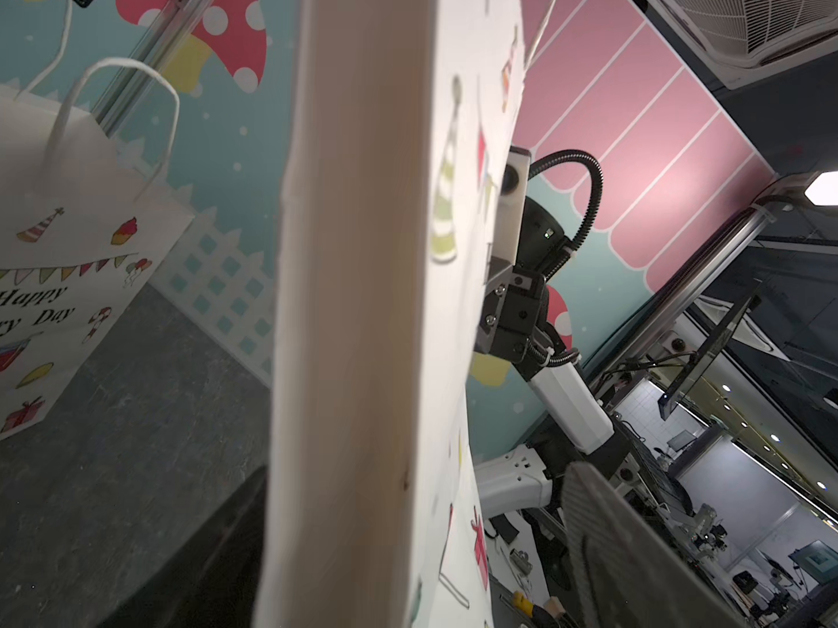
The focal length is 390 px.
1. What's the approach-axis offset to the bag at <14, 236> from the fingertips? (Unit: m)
0.161 meters
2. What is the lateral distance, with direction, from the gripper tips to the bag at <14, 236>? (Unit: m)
0.249 meters to the left
